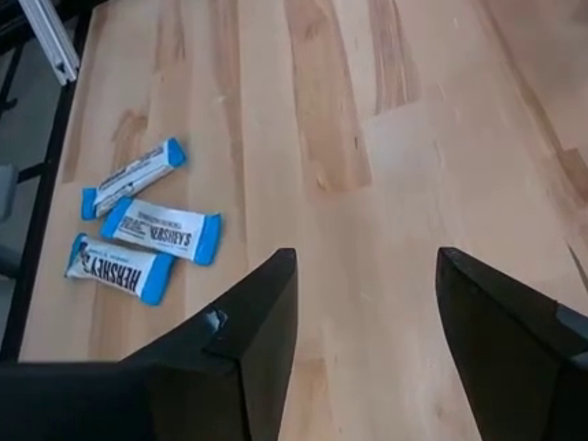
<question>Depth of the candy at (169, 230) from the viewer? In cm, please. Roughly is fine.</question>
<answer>about 29 cm</answer>
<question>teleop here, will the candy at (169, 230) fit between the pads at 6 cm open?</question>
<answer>yes</answer>
